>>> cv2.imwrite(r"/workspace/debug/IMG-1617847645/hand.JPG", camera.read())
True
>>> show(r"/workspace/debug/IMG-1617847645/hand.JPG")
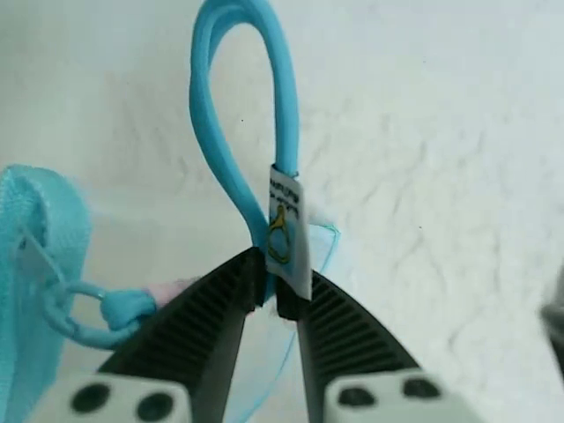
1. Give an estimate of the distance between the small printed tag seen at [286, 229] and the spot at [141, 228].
225 mm
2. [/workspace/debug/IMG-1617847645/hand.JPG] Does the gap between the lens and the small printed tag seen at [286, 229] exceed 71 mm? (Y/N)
Y
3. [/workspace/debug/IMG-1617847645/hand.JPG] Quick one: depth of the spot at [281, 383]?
285 mm
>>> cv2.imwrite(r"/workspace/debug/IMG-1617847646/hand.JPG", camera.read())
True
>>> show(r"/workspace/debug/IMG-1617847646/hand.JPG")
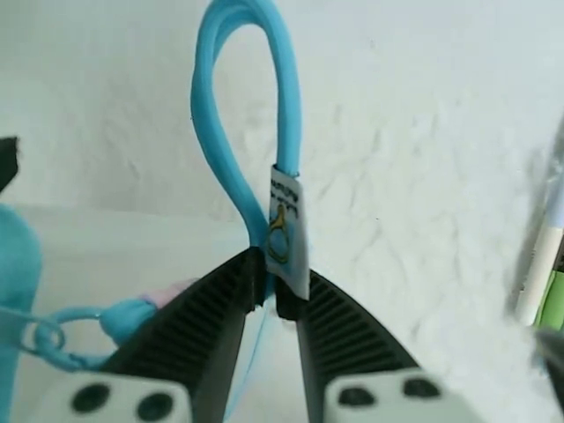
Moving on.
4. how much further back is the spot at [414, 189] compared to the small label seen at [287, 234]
146 mm
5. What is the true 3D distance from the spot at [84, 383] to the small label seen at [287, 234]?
59 mm
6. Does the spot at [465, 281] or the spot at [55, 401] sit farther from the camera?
the spot at [465, 281]
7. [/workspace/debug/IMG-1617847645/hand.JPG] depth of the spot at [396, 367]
85 mm
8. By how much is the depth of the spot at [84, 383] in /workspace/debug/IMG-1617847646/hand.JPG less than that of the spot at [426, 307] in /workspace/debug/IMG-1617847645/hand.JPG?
193 mm
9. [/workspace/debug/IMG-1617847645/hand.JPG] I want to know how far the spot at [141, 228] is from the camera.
305 mm
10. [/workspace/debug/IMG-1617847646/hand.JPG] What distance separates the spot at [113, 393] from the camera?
72 mm
